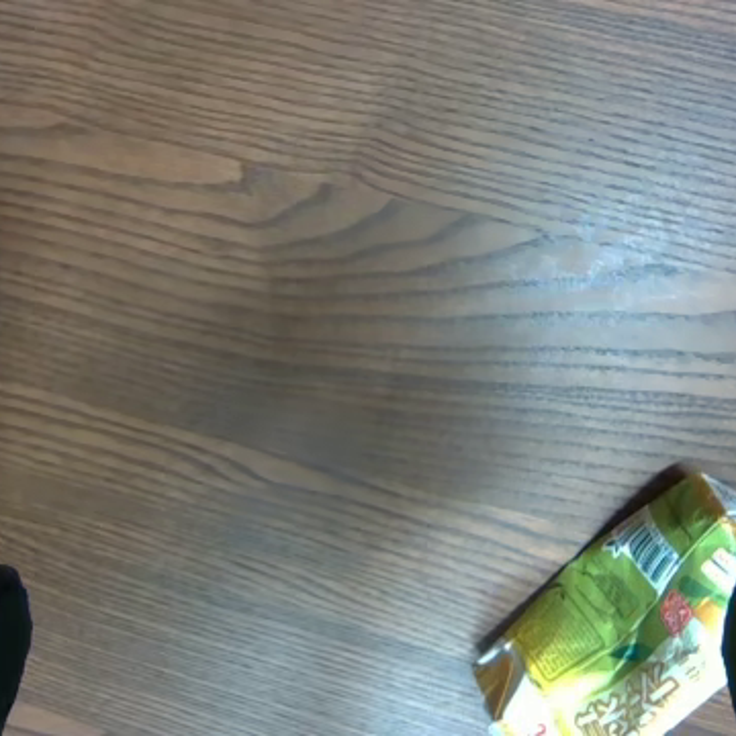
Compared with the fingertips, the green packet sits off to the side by 9.2 cm right.
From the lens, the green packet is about 25.6 cm away.
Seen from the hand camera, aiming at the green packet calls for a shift down.
